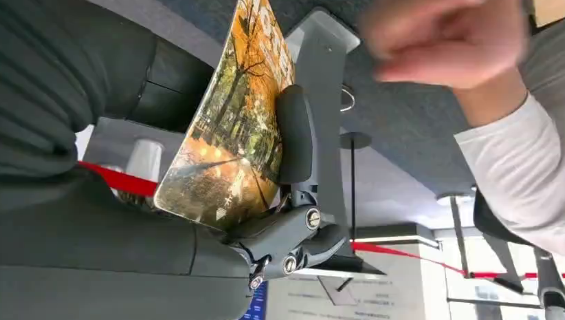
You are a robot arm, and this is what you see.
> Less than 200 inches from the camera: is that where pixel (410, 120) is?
Yes
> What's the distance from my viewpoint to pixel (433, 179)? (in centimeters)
294.9 centimeters
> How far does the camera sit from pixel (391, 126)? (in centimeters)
208.9 centimeters
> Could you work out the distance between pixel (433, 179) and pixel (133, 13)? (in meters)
2.842 meters
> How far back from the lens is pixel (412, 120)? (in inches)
78.6 inches
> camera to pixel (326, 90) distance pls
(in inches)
48.4 inches
